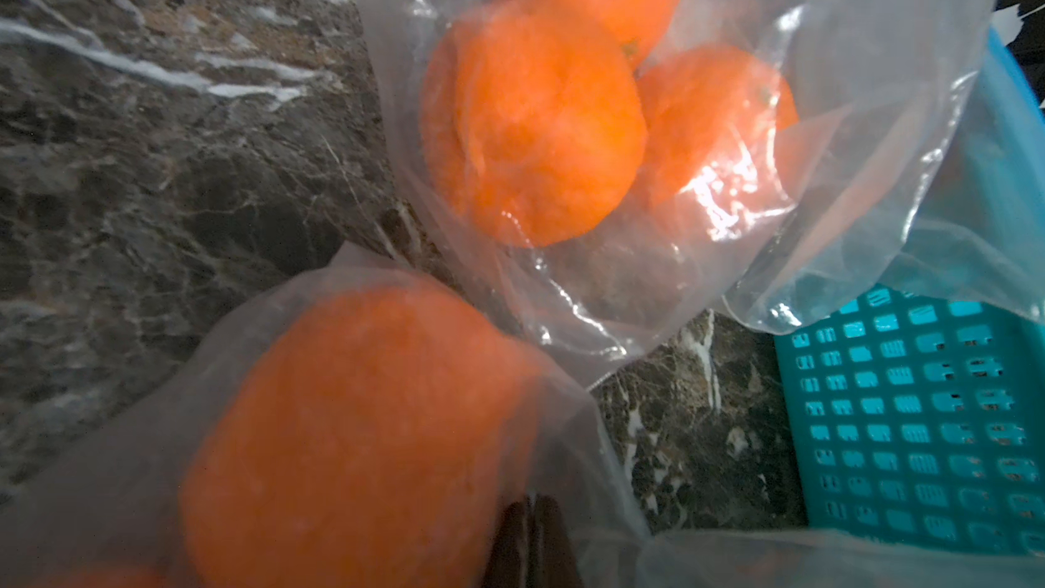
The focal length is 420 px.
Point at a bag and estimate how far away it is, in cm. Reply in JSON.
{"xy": [579, 227], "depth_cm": 11.9}
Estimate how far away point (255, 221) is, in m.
0.123
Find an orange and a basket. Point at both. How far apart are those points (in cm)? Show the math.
Orange: pixel (533, 126), depth ≈ 10.4 cm
Basket: pixel (961, 417), depth ≈ 14.8 cm
Difference in the image plane ≈ 17.3 cm
Depth difference = 14.8 − 10.4 = 4.4 cm
Straight-line distance = √(difference in the image plane² + depth difference²) = √(17.3² + 4.4²) = 17.9 cm
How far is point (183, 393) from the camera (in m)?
0.104
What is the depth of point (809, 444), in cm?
20.4
